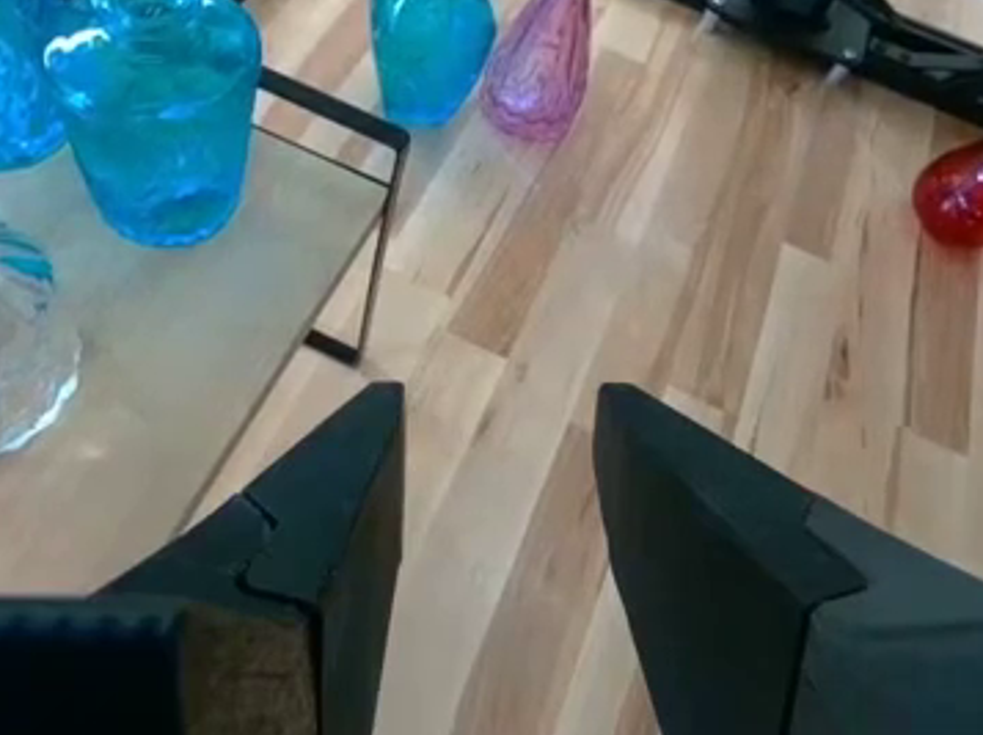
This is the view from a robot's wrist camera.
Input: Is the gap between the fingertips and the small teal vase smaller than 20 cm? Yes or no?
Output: No
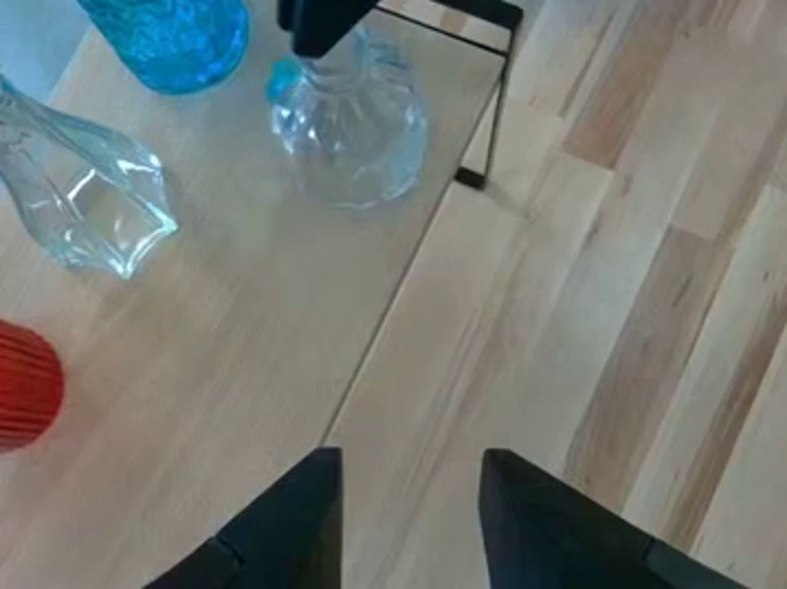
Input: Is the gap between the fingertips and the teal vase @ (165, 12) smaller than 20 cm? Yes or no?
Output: No
